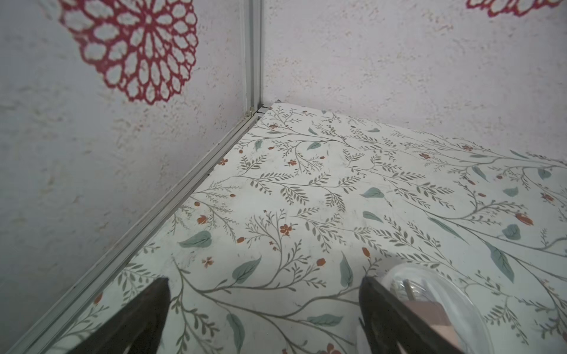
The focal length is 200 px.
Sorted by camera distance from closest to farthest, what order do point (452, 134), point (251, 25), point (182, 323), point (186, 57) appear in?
point (182, 323)
point (186, 57)
point (452, 134)
point (251, 25)

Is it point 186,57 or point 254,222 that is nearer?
point 254,222

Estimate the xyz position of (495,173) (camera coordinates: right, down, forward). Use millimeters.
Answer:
(323, -2, 284)

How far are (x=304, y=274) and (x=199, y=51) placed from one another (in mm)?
325

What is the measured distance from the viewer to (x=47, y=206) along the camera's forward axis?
0.185 metres

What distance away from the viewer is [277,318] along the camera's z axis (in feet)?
0.527

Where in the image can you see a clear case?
(435,285)

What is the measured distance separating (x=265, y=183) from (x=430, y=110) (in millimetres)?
358

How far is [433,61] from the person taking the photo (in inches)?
13.39

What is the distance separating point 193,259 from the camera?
19.4cm

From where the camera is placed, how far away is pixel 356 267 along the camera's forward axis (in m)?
0.189

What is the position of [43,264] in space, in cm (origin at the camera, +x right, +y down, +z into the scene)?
(-21.8, 8.1, 19.0)

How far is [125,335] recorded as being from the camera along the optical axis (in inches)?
2.54

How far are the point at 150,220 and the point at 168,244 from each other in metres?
0.058

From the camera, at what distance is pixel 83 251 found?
0.717 feet

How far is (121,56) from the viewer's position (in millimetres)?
209

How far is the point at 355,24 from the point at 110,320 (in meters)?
0.462

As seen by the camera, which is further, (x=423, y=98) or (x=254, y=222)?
(x=423, y=98)
